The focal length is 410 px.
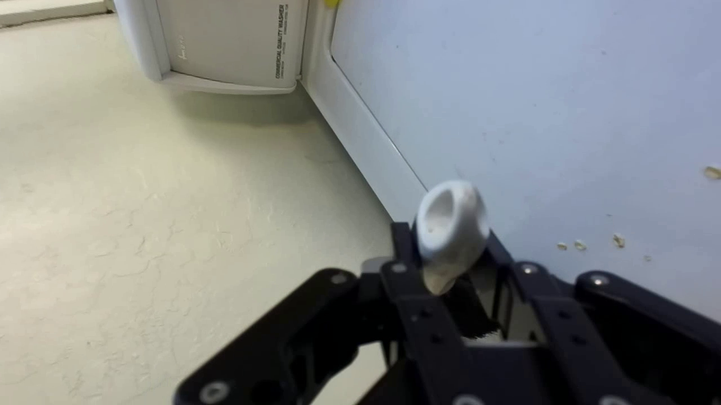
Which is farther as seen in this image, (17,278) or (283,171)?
(283,171)

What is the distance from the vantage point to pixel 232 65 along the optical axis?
476 millimetres

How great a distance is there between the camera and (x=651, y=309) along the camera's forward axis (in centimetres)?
10.6

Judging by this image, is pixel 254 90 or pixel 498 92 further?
pixel 254 90

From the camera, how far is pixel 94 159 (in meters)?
0.49

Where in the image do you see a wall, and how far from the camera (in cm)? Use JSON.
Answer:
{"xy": [169, 225], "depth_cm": 47.0}

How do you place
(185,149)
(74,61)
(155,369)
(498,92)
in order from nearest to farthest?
1. (498,92)
2. (155,369)
3. (185,149)
4. (74,61)

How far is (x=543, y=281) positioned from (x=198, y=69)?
1.543 ft

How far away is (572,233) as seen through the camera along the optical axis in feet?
0.88

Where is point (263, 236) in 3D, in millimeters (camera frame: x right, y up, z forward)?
(-119, -38, 487)

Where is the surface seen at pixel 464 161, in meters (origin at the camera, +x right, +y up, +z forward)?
(0.080, 0.034, 0.326)

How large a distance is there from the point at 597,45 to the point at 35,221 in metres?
0.53

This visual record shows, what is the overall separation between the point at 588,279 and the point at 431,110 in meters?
0.24

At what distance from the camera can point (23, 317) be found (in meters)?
0.39

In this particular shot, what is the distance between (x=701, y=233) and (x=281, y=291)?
0.37 meters

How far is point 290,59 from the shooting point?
1.570 ft

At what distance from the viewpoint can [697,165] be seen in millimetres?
196

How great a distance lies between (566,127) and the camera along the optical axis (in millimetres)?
244
